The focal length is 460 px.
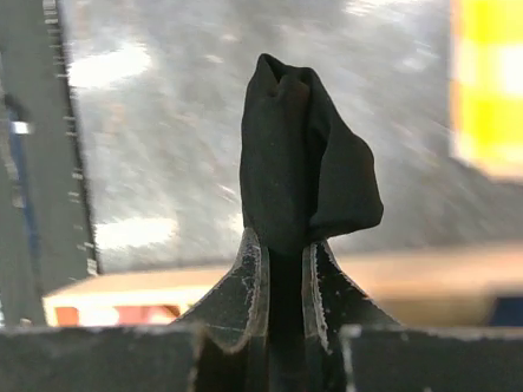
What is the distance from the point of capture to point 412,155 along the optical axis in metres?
0.252

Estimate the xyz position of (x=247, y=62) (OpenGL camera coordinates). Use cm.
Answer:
(-0.9, 8.4, -28.6)

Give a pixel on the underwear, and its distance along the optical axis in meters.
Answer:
(301, 158), 0.126 meters

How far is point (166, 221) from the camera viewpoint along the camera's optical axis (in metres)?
0.332

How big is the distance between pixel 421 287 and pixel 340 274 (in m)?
0.124

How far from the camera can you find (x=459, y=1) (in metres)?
0.229

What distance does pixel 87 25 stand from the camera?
33.6cm

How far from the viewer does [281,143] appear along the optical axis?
125mm

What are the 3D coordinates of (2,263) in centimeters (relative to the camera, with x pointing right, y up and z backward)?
(-21.7, -5.7, -40.7)

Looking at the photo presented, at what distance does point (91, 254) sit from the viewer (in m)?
0.367

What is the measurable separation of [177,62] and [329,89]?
10.7 cm

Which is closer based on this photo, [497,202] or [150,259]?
[497,202]

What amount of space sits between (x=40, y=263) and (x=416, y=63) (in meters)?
0.326

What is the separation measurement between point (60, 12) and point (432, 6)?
26.5 cm

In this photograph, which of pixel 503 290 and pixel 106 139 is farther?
pixel 106 139

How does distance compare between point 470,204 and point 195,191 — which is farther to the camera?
point 195,191

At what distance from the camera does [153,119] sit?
0.324 meters

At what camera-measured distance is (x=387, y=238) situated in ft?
0.872
